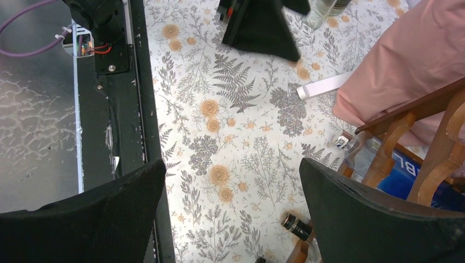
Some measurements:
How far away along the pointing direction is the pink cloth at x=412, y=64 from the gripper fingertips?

It's 22.8 centimeters.

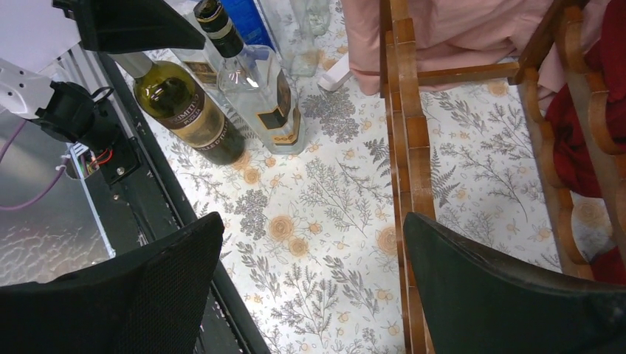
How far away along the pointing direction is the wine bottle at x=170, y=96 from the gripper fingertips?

It's 24.5 centimeters.

